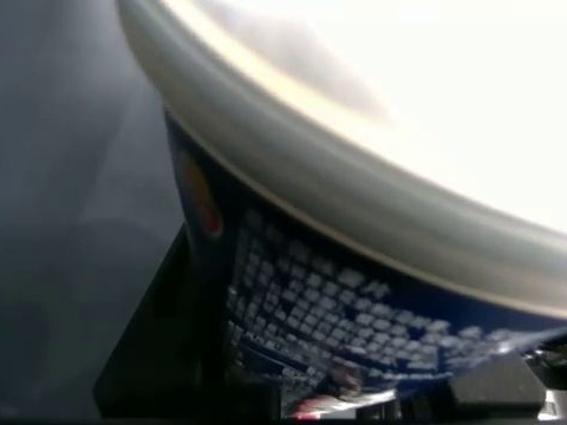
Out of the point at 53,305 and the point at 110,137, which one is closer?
the point at 53,305

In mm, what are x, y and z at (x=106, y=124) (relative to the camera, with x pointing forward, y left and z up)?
(264, 122, 60)

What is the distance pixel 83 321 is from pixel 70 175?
94 mm

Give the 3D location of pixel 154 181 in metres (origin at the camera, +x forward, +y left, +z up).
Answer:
(0.249, 0.084, 0.020)

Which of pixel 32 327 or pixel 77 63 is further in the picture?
pixel 77 63

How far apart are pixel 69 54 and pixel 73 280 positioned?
0.602 feet

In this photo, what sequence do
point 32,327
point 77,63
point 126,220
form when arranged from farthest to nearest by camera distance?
point 77,63
point 126,220
point 32,327

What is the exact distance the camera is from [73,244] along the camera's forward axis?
21.8 cm

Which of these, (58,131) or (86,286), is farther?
(58,131)

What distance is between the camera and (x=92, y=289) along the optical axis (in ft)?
0.683

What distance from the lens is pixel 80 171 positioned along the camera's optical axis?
241mm

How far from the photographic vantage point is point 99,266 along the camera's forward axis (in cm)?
21.5

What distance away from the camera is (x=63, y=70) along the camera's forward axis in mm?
280

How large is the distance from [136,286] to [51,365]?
55mm

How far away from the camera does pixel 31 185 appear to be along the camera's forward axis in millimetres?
229

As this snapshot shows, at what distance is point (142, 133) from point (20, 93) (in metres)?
0.088

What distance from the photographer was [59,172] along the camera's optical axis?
0.237m

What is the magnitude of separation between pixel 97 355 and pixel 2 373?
43 millimetres

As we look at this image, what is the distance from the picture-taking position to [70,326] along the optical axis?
0.197 meters

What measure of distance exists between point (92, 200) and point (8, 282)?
0.208ft

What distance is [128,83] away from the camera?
11.30 inches

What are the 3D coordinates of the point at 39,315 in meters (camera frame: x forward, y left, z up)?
(0.196, 0.128, -0.054)

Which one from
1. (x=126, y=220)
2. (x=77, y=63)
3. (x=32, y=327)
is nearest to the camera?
(x=32, y=327)
